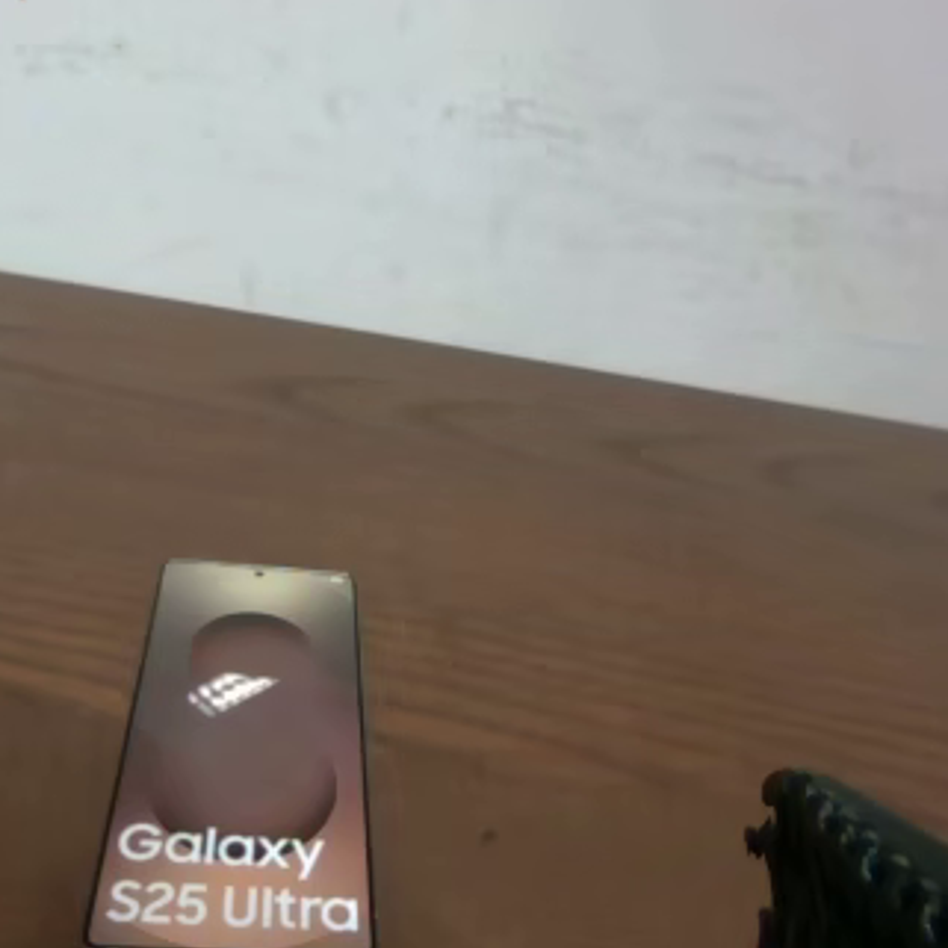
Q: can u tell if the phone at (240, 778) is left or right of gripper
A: Left.
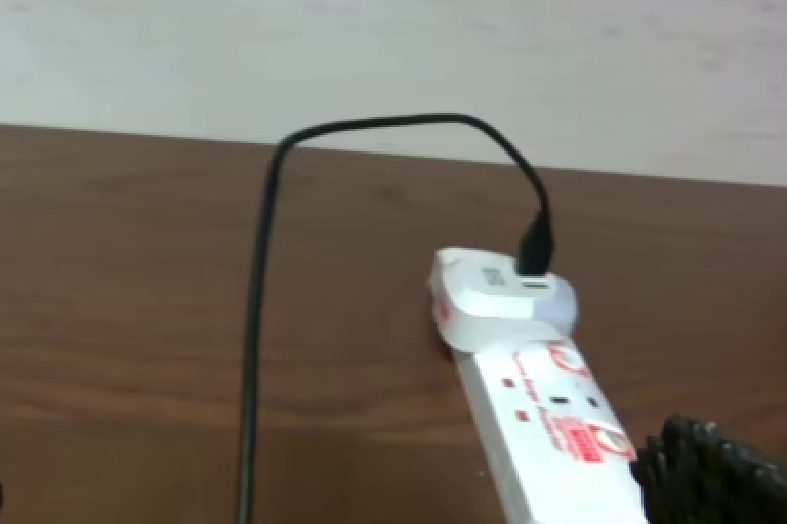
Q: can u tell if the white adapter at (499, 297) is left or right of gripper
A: Right.
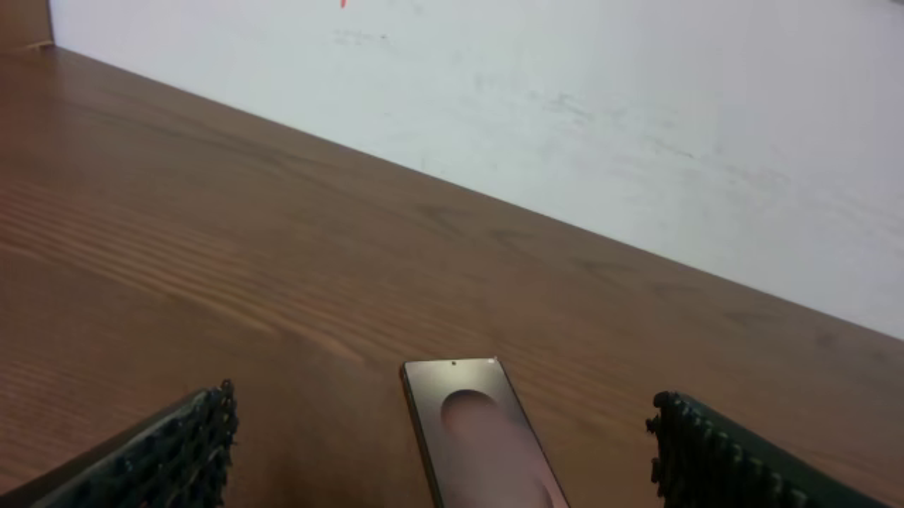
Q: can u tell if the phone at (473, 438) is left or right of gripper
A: Right.
